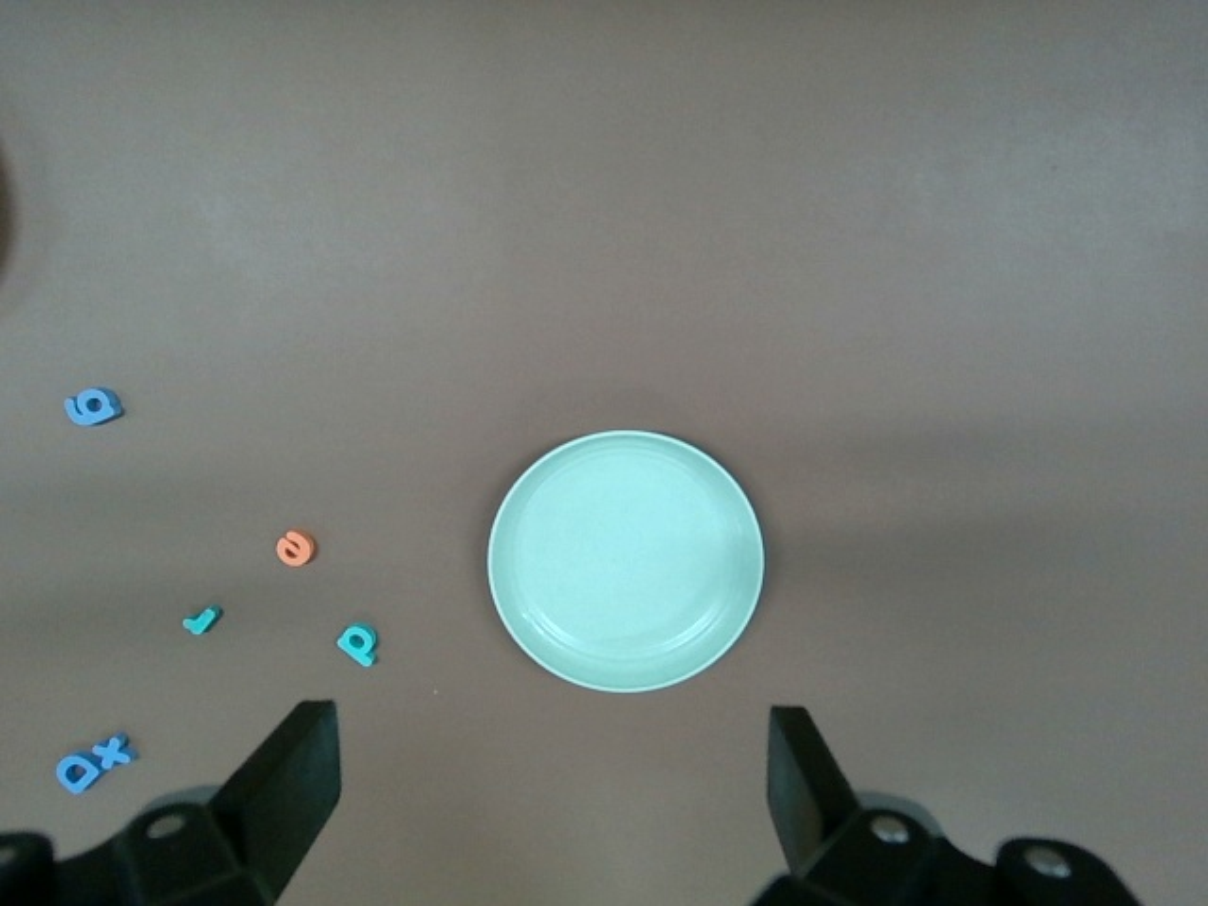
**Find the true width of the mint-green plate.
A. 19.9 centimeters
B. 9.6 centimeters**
A.

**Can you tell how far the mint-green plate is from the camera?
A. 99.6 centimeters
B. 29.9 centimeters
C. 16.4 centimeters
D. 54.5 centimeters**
D.

